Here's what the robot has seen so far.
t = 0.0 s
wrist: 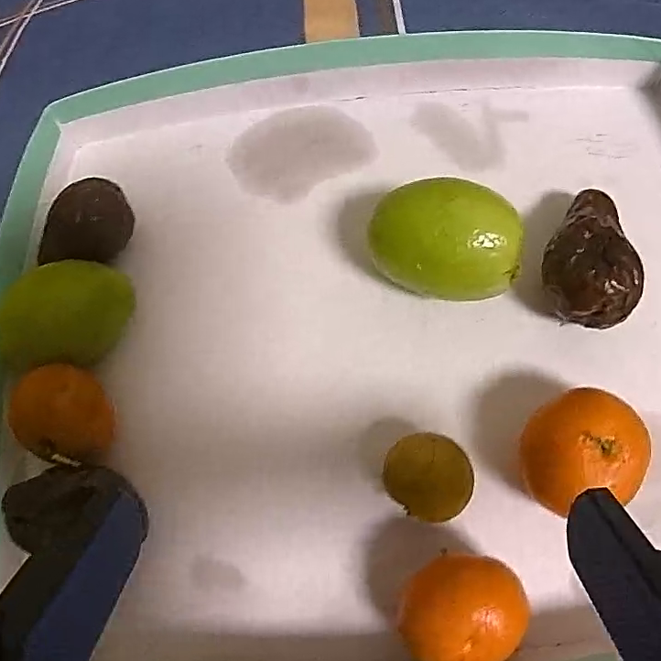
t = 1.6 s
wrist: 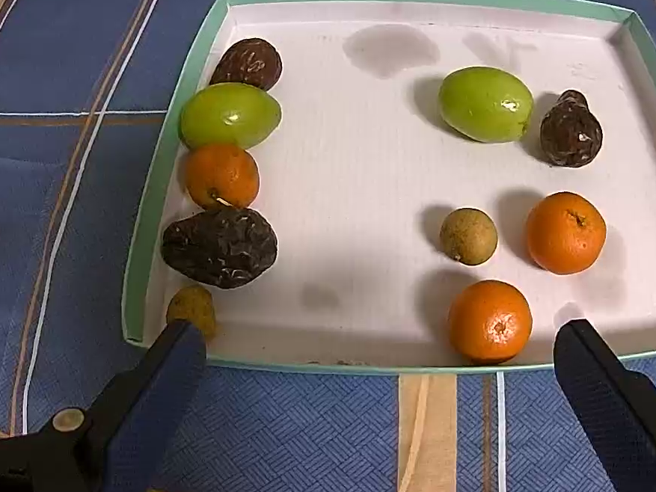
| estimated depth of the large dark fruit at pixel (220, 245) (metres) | 0.18 |
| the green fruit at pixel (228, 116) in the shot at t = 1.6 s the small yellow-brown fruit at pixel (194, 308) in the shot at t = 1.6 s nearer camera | small yellow-brown fruit |
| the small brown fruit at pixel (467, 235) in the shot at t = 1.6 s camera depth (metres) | 0.20 |
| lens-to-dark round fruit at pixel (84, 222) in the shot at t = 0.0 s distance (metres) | 0.19 |
